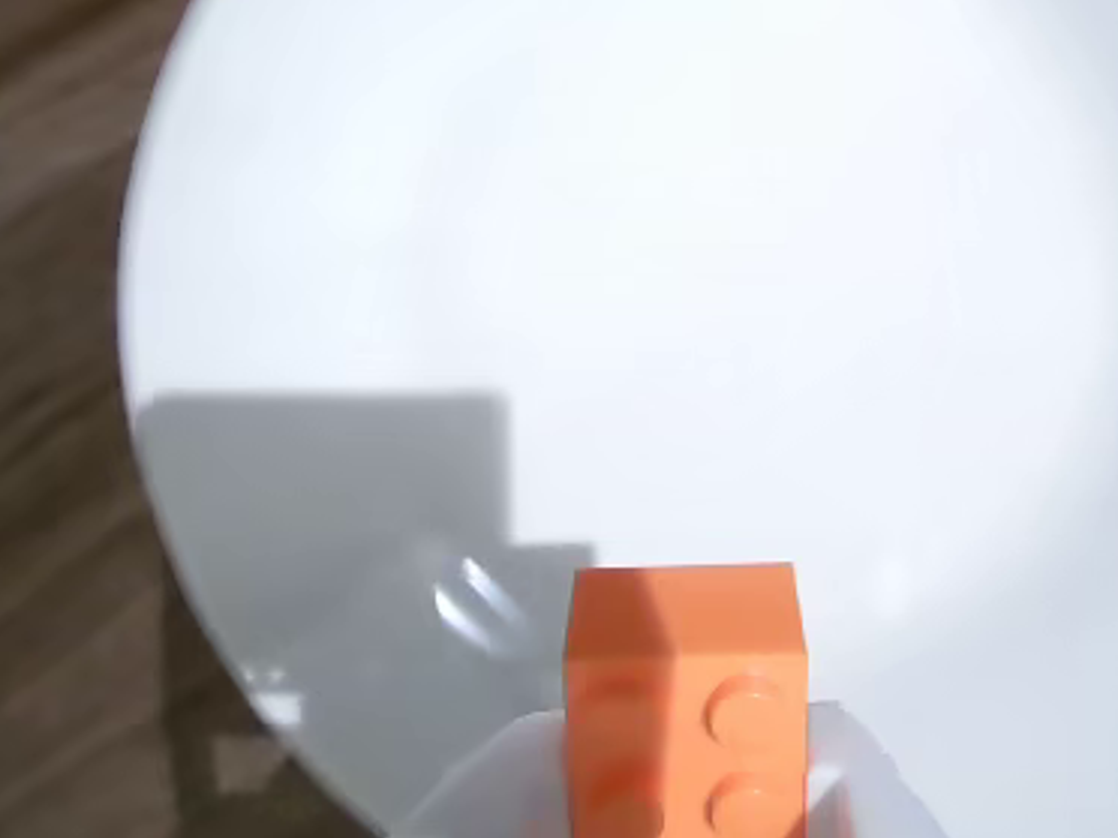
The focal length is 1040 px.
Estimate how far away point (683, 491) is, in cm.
16.7
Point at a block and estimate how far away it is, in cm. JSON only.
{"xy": [686, 674], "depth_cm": 8.6}
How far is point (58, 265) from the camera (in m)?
0.207
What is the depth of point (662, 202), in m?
0.176
